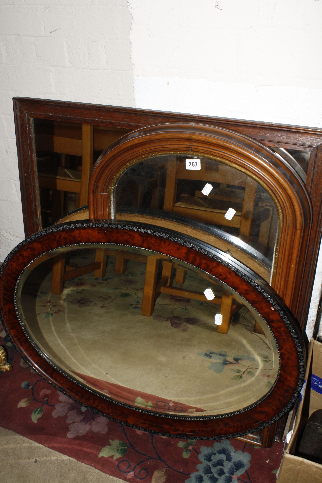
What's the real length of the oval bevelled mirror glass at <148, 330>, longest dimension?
0.74m

